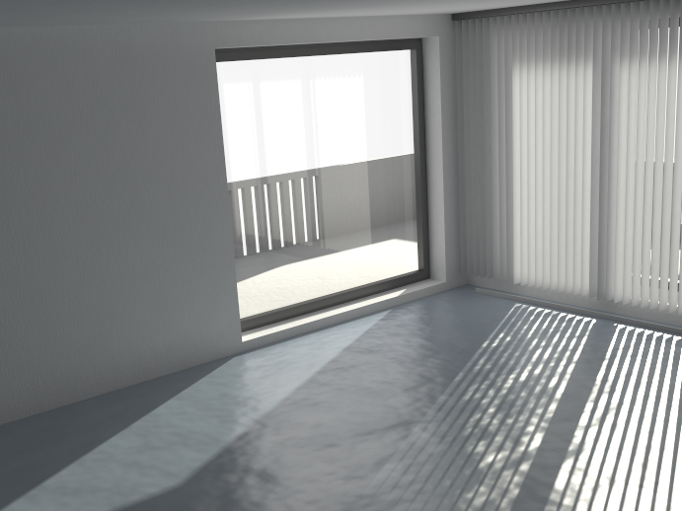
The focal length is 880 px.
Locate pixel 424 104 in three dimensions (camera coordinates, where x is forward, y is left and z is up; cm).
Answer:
(1040, -98, 177)

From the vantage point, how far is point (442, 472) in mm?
5984

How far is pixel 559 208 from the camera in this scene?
9.48 m

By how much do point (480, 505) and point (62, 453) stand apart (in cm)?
323

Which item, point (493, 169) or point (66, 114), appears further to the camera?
point (493, 169)

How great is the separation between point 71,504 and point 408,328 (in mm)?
4362

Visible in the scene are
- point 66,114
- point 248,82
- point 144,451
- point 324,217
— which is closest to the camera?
point 144,451

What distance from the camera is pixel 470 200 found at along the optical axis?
34.4 feet

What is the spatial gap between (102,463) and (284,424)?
144 cm

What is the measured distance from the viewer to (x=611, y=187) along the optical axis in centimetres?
900

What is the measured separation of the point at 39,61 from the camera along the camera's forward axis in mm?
7133

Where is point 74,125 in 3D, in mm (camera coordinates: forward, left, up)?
(7385, 2248, 1093)

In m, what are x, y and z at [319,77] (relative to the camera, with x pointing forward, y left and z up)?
(9.43, 0.23, 1.89)

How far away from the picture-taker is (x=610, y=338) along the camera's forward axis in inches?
336

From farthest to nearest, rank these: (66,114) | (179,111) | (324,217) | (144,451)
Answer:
1. (324,217)
2. (179,111)
3. (66,114)
4. (144,451)

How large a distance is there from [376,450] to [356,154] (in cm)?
437

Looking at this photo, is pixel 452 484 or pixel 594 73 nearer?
pixel 452 484

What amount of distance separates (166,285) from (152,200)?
0.81 m

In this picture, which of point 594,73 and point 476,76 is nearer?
point 594,73

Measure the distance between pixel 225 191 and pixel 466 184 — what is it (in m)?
3.26

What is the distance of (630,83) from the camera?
8602 mm

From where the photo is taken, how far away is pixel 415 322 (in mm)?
9462

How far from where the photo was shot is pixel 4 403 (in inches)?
286
